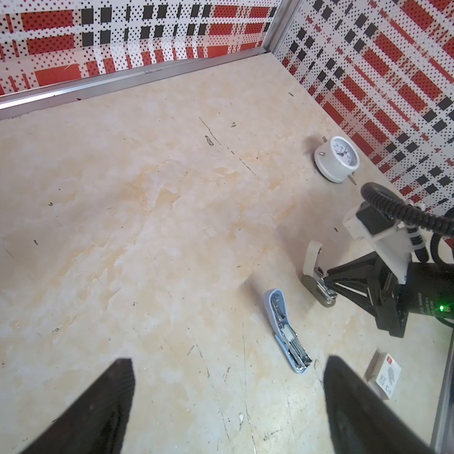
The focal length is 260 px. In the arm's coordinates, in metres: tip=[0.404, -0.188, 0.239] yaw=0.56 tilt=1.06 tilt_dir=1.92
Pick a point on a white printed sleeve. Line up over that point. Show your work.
White printed sleeve: pixel (383, 374)
Where the gripper would land: (150, 390)
Offset right in the picture ~ 0.327 m
Offset up in the picture ~ 0.017 m
Picture right, in the arm's axes = (cos(yaw), sin(yaw)) = (cos(0.56), sin(0.56)) = (0.847, 0.531)
Picture up, in the arm's axes = (-sin(yaw), cos(yaw)) = (-0.531, 0.847)
Move = offset right * picture right + offset up * picture up = 0.327 * (0.847, 0.531) + 0.017 * (-0.531, 0.847) = (0.268, 0.188) m
Target = tip + move = (0.404, -0.188) + (0.268, 0.188) = (0.672, 0.000) m
Length of the move = sqrt(0.268**2 + 0.188**2) = 0.327 m
Lined up before the move (within 0.02 m)? 0.327 >= 0.02, so no
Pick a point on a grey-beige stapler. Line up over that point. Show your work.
Grey-beige stapler: pixel (312, 272)
Where the gripper would land: (150, 390)
Offset right in the picture ~ 0.213 m
Offset up in the picture ~ 0.142 m
Picture right, in the arm's axes = (cos(yaw), sin(yaw)) = (cos(0.56), sin(0.56)) = (0.847, 0.531)
Picture up, in the arm's axes = (-sin(yaw), cos(yaw)) = (-0.531, 0.847)
Move = offset right * picture right + offset up * picture up = 0.213 * (0.847, 0.531) + 0.142 * (-0.531, 0.847) = (0.105, 0.233) m
Target = tip + move = (0.404, -0.188) + (0.105, 0.233) = (0.509, 0.045) m
Length of the move = sqrt(0.105**2 + 0.233**2) = 0.256 m
Lined up before the move (within 0.02 m)? 0.256 >= 0.02, so no
